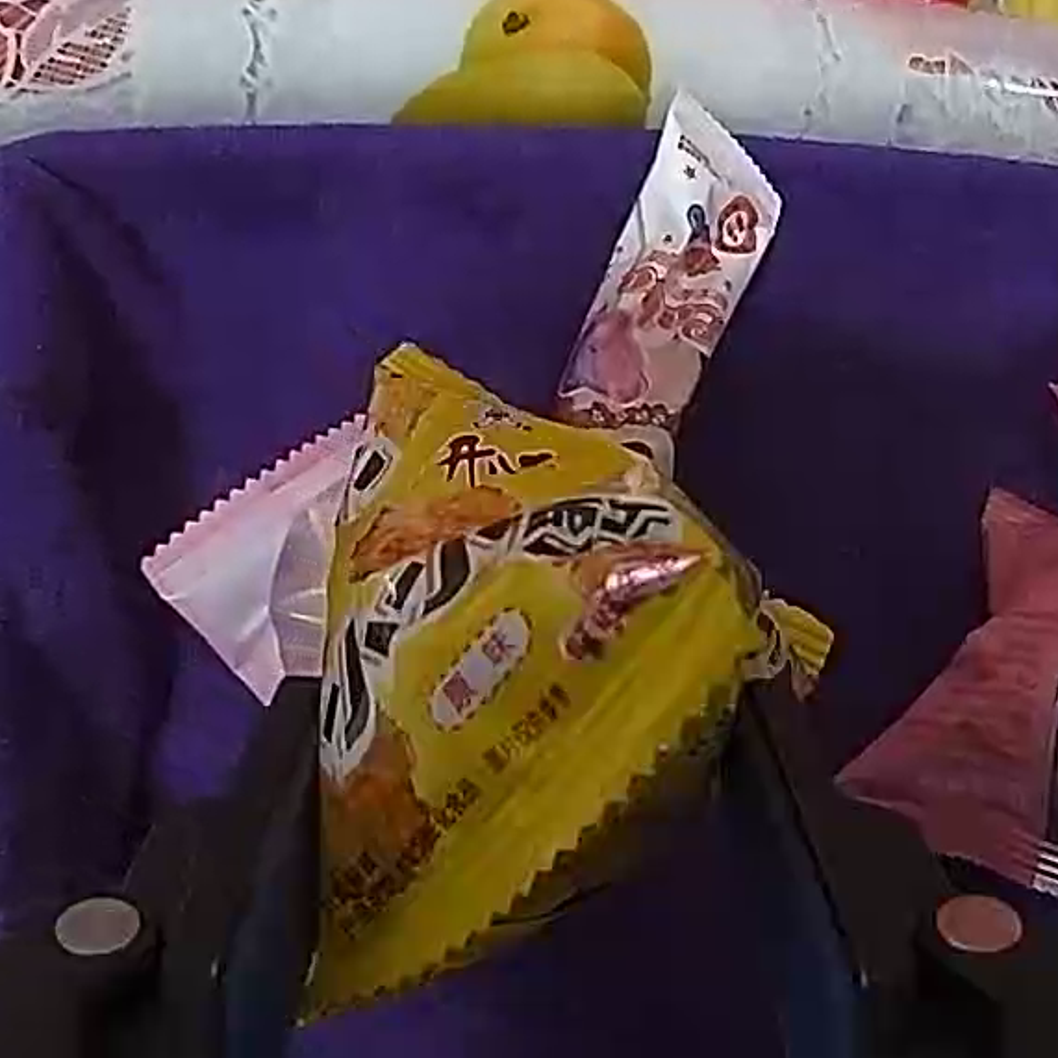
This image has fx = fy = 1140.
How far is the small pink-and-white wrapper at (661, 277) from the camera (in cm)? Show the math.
True size: about 2.6 cm
Edges: (613, 257), (734, 307)
Size in pixels = sqrt((734 - 613)^2 + (307 - 257)^2) = 131 px
Depth = focal length * true size / size in pixels = 1140 * 2.6 / 131 = 22.6 cm
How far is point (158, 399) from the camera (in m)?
0.201
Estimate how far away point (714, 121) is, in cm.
23.3
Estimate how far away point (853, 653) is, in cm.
21.4
